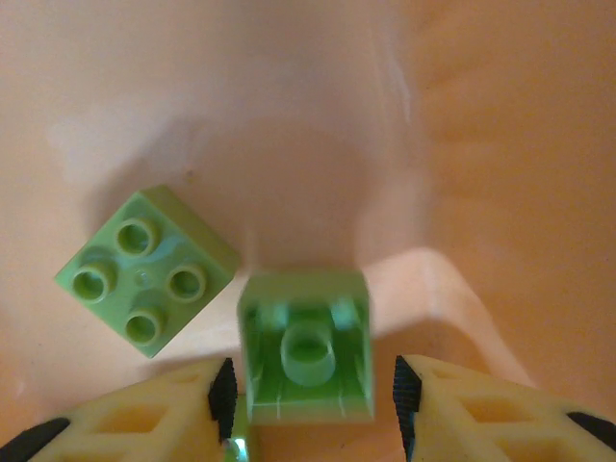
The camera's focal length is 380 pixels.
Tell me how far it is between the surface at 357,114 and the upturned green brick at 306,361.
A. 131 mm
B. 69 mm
B
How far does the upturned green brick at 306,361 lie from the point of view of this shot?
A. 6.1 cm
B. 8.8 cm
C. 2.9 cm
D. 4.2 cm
B
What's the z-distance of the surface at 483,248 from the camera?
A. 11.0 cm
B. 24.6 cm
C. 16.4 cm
A
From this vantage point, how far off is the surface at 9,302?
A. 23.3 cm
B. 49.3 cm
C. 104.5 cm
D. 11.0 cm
D
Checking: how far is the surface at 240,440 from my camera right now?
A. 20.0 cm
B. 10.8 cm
B
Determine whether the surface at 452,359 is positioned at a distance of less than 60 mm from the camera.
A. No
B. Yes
A
